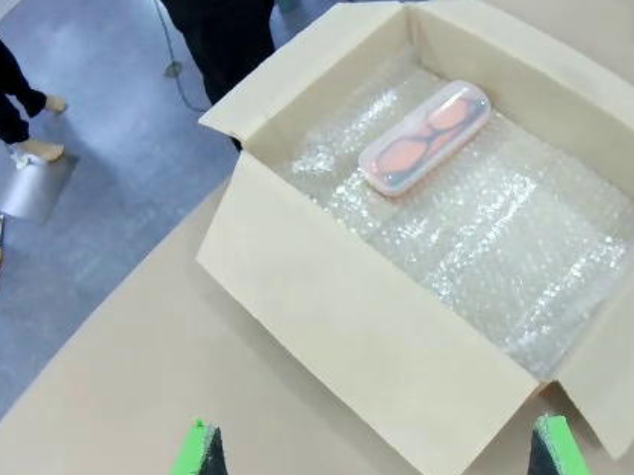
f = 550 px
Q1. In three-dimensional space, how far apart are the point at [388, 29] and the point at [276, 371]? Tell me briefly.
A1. Approximately 38.6 cm.

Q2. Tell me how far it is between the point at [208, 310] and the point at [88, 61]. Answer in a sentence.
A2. I'd say 211.5 cm.

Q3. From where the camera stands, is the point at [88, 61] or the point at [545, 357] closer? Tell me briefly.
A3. Closer: the point at [545, 357]

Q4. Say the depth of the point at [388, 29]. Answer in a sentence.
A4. It's roughly 58.2 cm from the lens.

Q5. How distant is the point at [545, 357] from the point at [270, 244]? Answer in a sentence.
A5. That's roughly 27.2 cm.

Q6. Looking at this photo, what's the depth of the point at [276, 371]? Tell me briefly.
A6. About 52.2 cm from the camera.

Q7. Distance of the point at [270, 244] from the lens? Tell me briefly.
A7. Around 50.8 cm.

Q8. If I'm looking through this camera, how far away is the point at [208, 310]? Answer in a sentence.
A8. It's 56.6 cm away.

